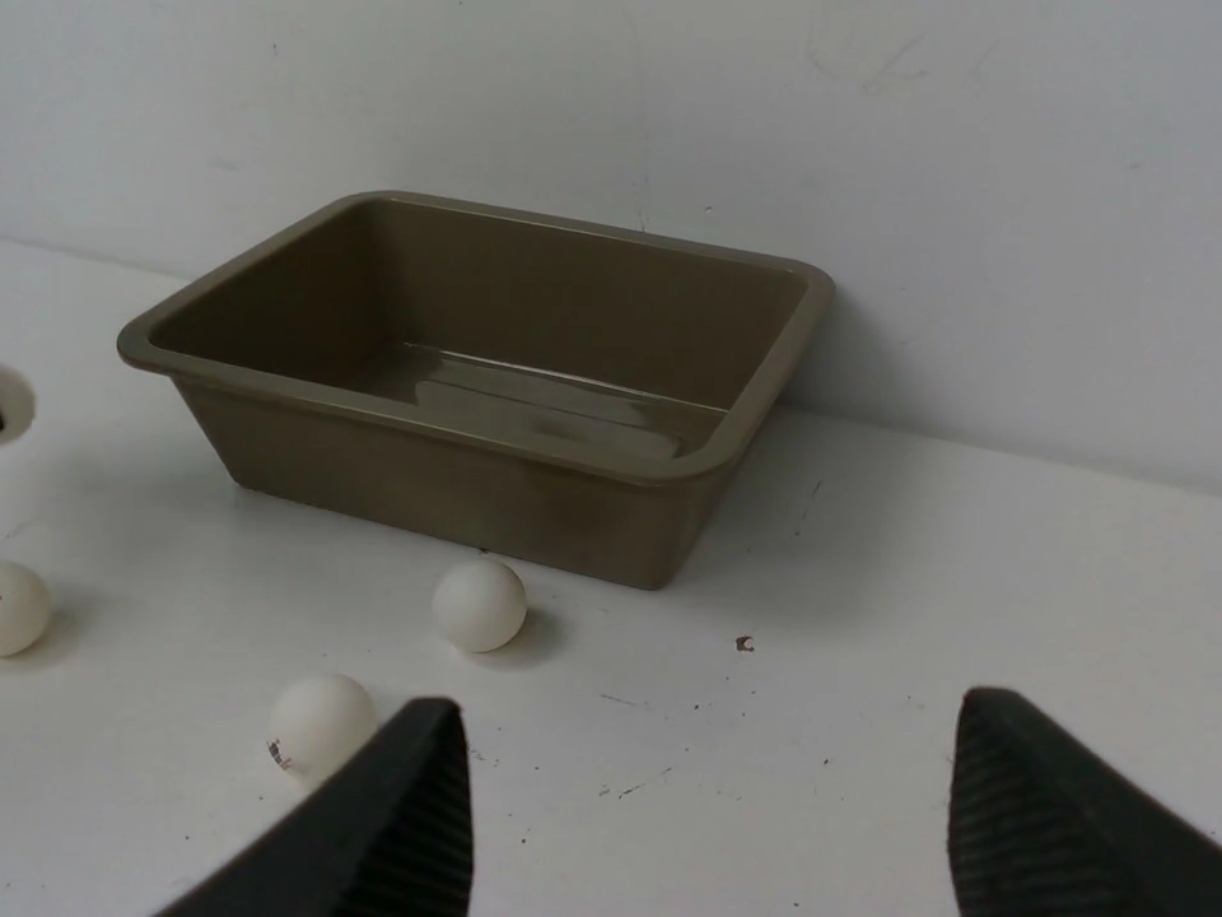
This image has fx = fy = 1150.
1. Measure the width of the ball at <480, 600> from the image.
A) 2.2 cm
B) 3.9 cm
B) 3.9 cm
2. distance camera the ball at <480, 600>
A) 49.5 cm
B) 112.5 cm
C) 74.7 cm
D) 32.9 cm
A) 49.5 cm
